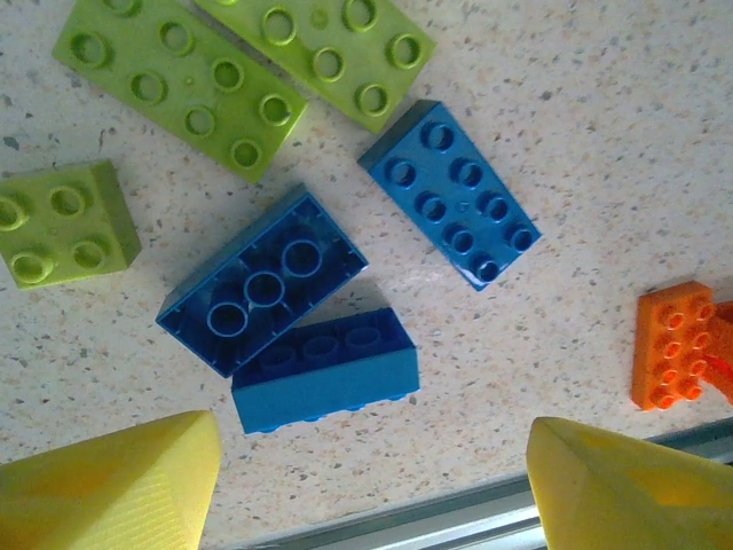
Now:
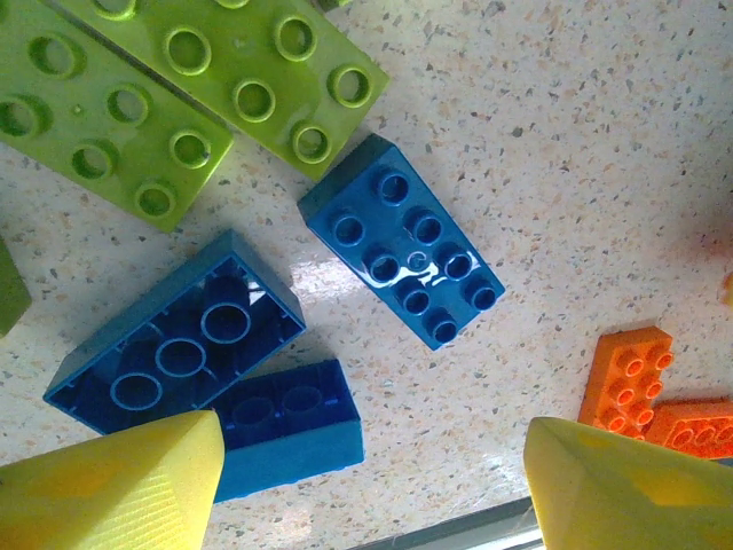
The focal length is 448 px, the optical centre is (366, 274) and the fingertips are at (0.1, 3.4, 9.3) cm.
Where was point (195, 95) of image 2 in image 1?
[281, 62]
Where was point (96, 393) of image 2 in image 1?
[196, 319]
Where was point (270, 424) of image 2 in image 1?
[336, 355]
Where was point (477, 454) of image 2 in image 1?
[520, 408]
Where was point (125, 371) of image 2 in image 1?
[219, 301]
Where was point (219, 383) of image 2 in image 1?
[293, 314]
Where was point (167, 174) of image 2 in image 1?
[256, 131]
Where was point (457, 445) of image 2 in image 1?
[501, 398]
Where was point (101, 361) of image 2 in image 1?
[199, 290]
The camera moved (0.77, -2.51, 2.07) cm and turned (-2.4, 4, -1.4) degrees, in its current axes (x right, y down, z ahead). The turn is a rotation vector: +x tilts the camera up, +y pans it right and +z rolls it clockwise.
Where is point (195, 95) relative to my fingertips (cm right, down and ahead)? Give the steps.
In image 1: (281, 62)
Lens distortion: small
Corrected for the turn = (281, 62) rotated by (2.4, -4, 1.4) degrees = (252, 32)
Shift in y = 32 - 95 = -63 px
Pixels from centre = 32 - 274 = -242 px
Depth = (focal length * move down - pixels from centre * move ahead) / shift = (448 * (-2.51) - (-242) * 2.07) / (-63) = (-1124.48 - (-500.94)) / (-63) = -623.54 / (-63) = 9.9 cm
Right of the camera = (x - centre x) * depth / focal length = (195 - 366) * 9.9 / 448 = -3.8 cm
Down from the camera = (y - centre y) * depth / focal length = (95 - 274) * 9.9 / 448 = -4.0 cm
Offset = (right, down, depth) - fingertips = (-3.8, -4.0, 9.9) - (0.1, 3.4, 9.3) = (-3.9, -7.4, 0.6) cm
Would closing now pinch that exact spot? no
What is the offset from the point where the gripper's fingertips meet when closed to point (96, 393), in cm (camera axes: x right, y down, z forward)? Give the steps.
In image 1: (196, 319)
Lens distortion: small
Corrected for the turn = (196, 319) rotated by (2.4, -4, 1.4) degrees = (159, 297)
Shift in y = 297 - 393 = -96 px
Pixels from centre = 297 - 274 = 23 px
Depth = (focal length * move down - pixels from centre * move ahead) / shift = (448 * (-2.51) - 23 * 2.07) / (-96) = (-1124.48 - 47.61) / (-96) = -1172.09 / (-96) = 12.2 cm
Right of the camera ~ -7.5 cm
Down from the camera ~ 3.3 cm
Offset = (right, down, depth) - fingertips = (-7.5, 3.3, 12.2) - (0.1, 3.4, 9.3) = (-7.6, -0.1, 2.9) cm
Would closing now pinch that exact spot? no
